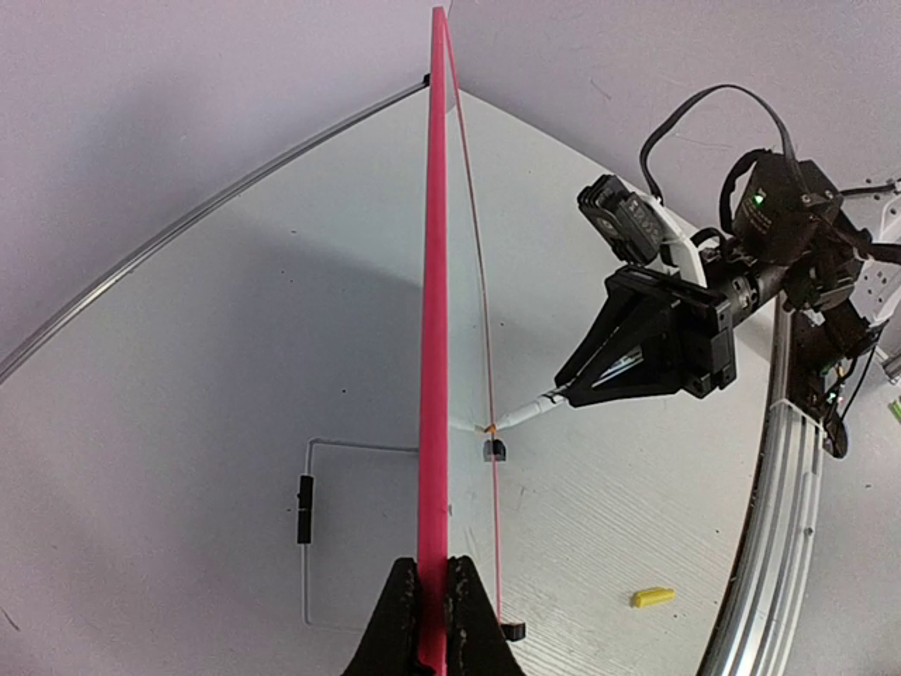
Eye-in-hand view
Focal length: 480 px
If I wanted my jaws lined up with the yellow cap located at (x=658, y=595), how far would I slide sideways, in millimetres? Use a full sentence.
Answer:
The off-center distance of the yellow cap located at (x=658, y=595) from the gripper centerline is 200 millimetres to the right.
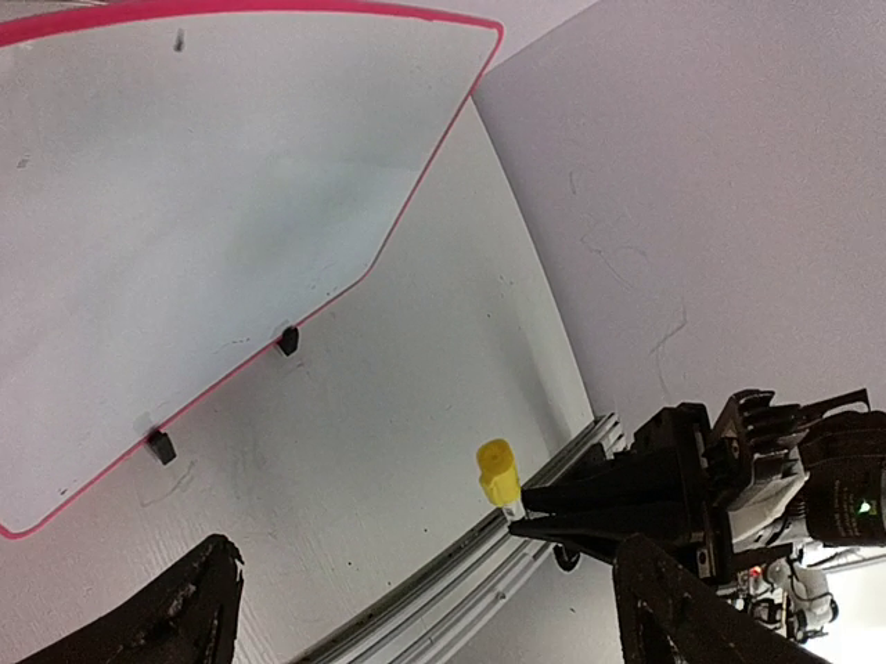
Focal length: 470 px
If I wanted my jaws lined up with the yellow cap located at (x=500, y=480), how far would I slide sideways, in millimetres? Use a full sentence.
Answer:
The off-center distance of the yellow cap located at (x=500, y=480) from the gripper centerline is 22 millimetres to the right.
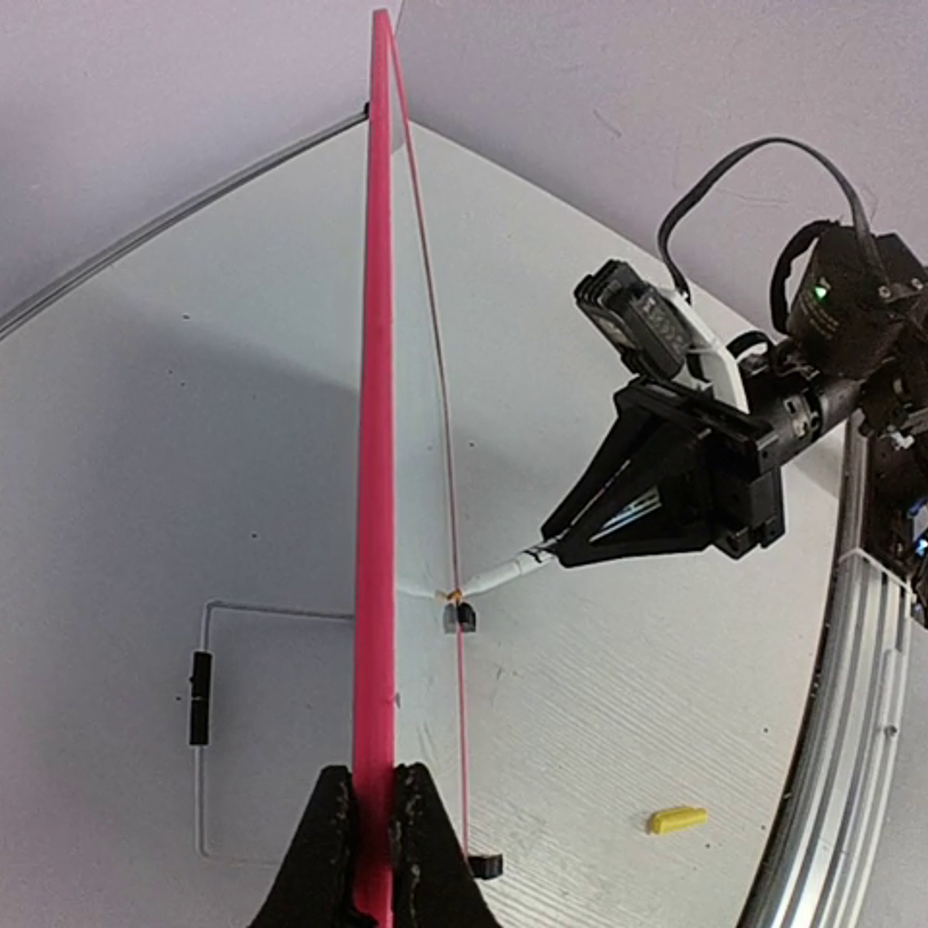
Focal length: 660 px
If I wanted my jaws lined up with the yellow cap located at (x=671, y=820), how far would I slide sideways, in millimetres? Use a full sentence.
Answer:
The off-center distance of the yellow cap located at (x=671, y=820) from the gripper centerline is 190 millimetres to the right.
